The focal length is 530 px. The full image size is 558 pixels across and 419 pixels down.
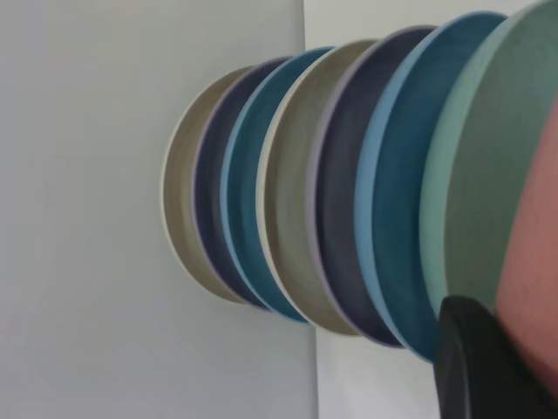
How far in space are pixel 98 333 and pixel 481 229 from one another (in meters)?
0.32

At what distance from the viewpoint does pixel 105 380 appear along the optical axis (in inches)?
17.48

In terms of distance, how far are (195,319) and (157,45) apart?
0.24 m

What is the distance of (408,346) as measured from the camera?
0.923 feet

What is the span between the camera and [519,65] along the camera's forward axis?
0.815 feet

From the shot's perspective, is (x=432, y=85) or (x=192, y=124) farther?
(x=192, y=124)

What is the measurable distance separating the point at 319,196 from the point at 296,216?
0.164 feet

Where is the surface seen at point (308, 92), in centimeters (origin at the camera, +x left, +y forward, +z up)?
(-1.4, 32.7, 7.6)

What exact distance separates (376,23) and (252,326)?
0.30 metres

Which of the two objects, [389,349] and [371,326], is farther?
[389,349]

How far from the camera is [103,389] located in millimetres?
443

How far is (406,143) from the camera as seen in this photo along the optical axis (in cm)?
26.8

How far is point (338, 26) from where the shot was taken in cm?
49.8

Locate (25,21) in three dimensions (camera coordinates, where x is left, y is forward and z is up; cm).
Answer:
(19.0, 39.6, 14.3)

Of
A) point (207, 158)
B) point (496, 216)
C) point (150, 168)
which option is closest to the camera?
point (496, 216)

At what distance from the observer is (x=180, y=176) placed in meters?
0.40

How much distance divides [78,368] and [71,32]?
10.38 inches

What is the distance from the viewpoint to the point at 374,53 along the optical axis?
0.30 metres

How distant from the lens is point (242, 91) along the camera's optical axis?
0.38 meters

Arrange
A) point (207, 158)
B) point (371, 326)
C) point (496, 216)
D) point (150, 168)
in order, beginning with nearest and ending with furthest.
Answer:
point (496, 216), point (371, 326), point (207, 158), point (150, 168)

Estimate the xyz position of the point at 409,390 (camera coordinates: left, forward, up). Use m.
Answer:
(-0.113, 0.490, -0.159)

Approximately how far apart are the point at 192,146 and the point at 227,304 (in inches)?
6.84

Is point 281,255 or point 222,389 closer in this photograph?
point 281,255
